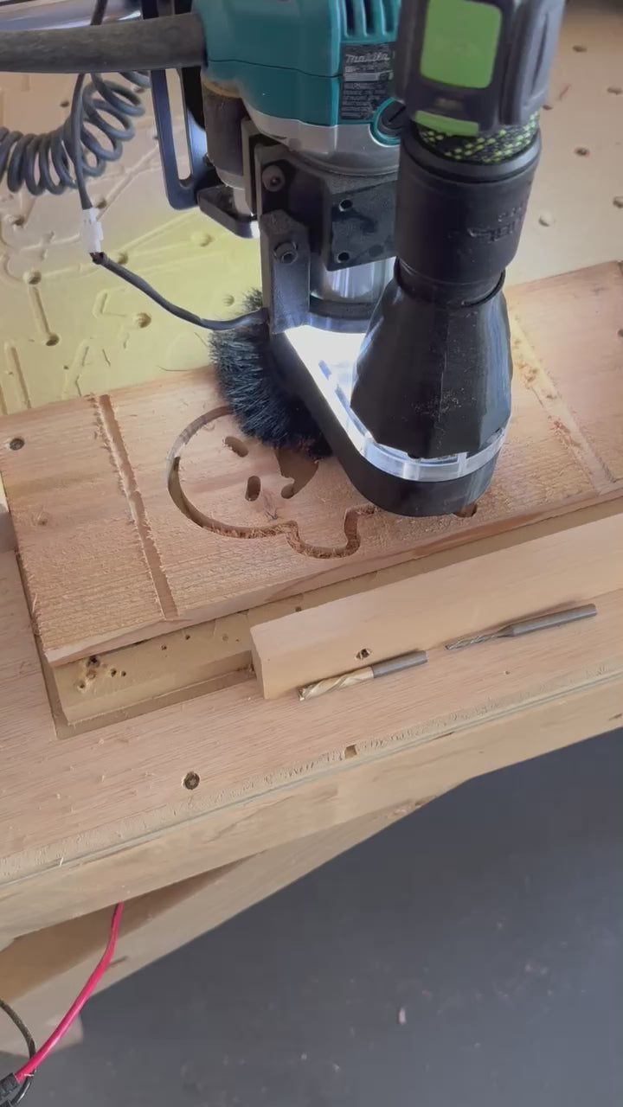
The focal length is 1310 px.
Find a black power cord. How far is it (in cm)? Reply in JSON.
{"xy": [176, 308], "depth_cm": 60.3}
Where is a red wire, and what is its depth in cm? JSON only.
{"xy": [77, 1001], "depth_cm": 66.5}
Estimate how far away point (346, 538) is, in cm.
57.4
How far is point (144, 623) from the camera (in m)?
0.548
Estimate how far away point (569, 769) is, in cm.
84.6
